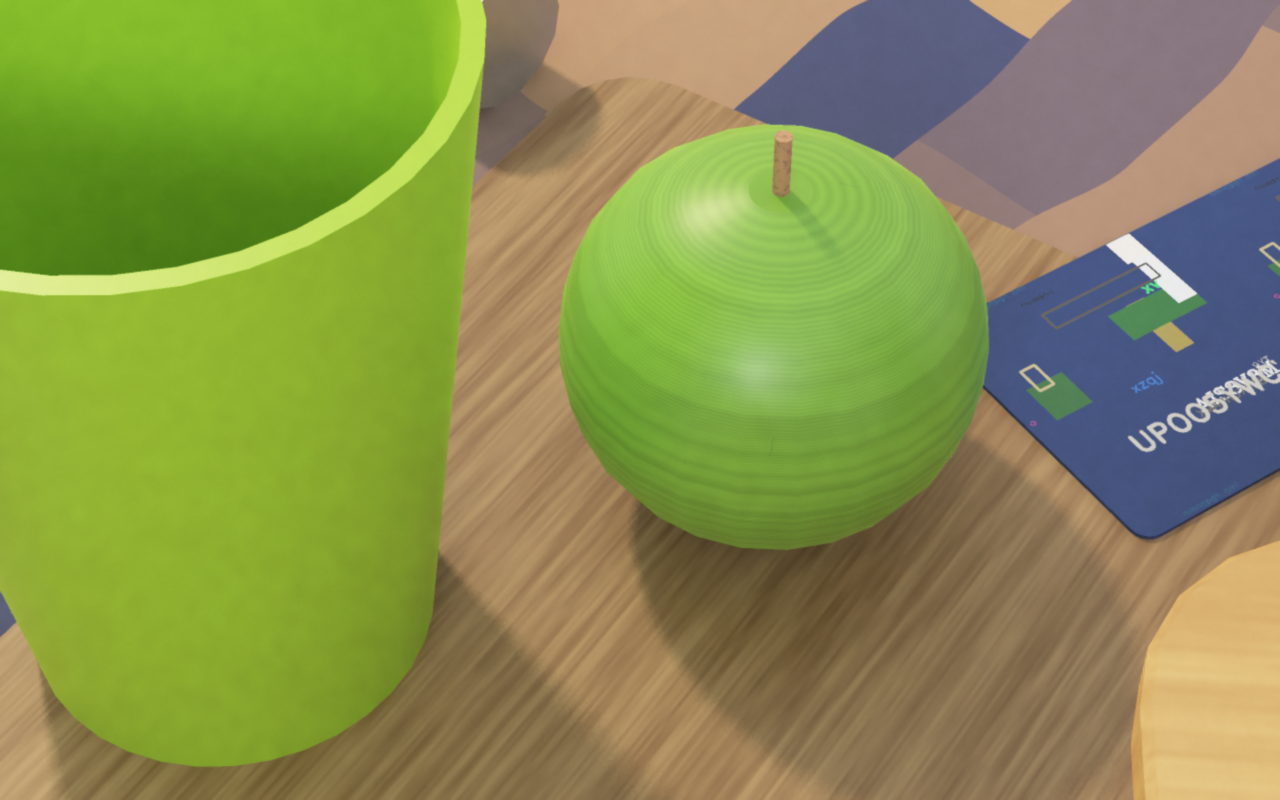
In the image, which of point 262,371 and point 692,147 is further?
point 692,147

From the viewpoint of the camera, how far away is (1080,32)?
472 millimetres

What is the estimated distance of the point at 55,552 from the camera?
0.318m

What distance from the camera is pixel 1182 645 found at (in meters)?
0.238

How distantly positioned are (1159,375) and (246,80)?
6.17 inches

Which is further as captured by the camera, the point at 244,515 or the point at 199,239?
the point at 199,239

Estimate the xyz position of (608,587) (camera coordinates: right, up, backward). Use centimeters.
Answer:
(-0.5, -2.8, -38.2)

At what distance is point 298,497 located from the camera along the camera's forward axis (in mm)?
313

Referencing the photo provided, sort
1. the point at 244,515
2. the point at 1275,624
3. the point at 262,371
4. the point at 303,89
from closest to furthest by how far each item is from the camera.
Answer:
the point at 1275,624 < the point at 262,371 < the point at 244,515 < the point at 303,89

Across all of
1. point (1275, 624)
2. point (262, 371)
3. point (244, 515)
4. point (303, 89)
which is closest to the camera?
point (1275, 624)

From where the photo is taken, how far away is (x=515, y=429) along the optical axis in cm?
40.4

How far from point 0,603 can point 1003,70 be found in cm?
20.5

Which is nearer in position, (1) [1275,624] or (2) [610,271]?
(1) [1275,624]

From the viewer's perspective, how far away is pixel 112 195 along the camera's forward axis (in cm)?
36.0

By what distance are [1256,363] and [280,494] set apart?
178 mm

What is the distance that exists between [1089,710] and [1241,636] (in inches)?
5.11

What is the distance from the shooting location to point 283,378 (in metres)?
0.293

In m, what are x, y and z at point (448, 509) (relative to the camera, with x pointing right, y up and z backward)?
(-0.030, -0.017, -0.392)

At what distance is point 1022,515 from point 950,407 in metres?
0.039

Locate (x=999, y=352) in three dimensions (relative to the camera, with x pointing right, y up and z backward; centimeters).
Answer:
(5.9, 0.8, -41.4)

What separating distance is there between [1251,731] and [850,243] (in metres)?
0.133

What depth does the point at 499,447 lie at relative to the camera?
15.78 inches

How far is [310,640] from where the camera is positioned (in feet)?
1.115
